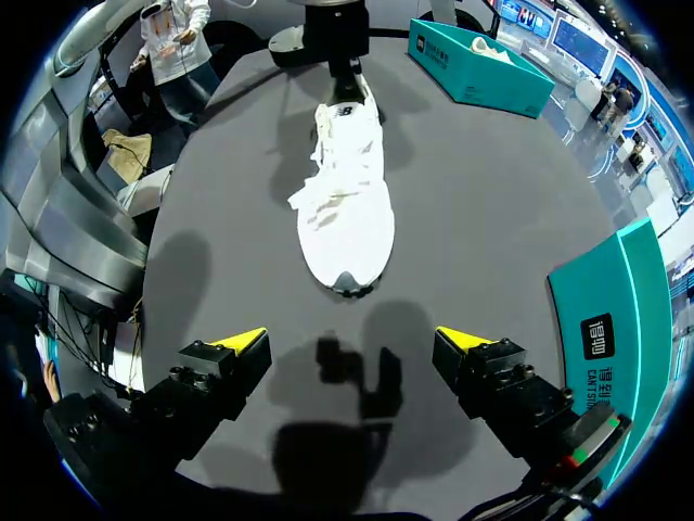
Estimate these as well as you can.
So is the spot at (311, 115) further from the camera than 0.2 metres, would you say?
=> yes
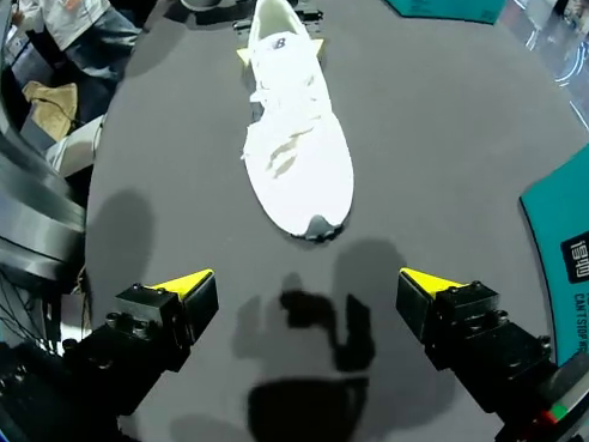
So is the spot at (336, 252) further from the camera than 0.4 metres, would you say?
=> no
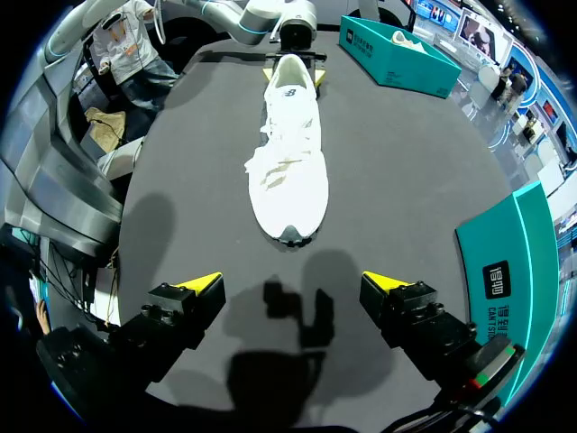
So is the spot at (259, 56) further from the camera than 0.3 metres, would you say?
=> yes
